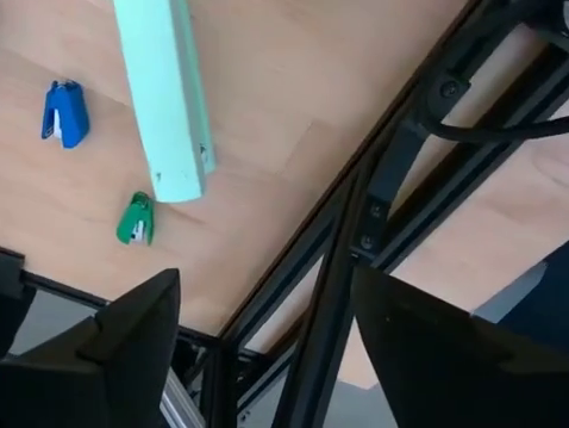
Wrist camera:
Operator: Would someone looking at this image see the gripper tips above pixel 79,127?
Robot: no
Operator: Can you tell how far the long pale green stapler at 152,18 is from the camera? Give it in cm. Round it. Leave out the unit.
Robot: 18
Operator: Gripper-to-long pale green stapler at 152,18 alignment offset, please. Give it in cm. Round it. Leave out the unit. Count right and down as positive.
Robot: -5, -8
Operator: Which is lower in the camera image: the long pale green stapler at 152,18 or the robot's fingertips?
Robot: the robot's fingertips
